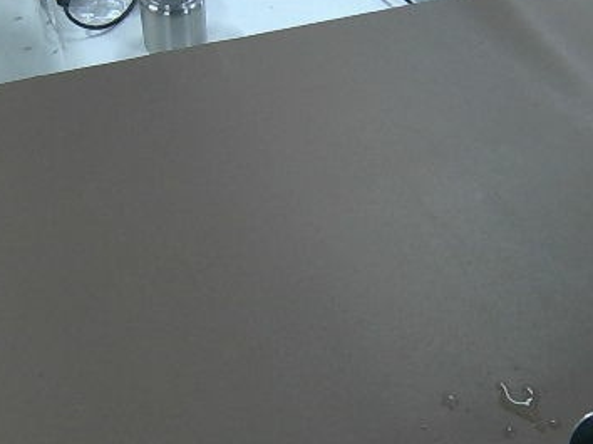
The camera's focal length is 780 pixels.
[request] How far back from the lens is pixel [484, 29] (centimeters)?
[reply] 57.9 centimetres.
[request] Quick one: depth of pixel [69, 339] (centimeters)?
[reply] 39.1 centimetres.
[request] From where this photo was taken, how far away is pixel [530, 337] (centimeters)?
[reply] 40.3 centimetres.
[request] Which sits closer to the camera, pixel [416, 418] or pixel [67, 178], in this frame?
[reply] Pixel [416, 418].
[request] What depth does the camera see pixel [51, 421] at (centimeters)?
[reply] 36.2 centimetres.
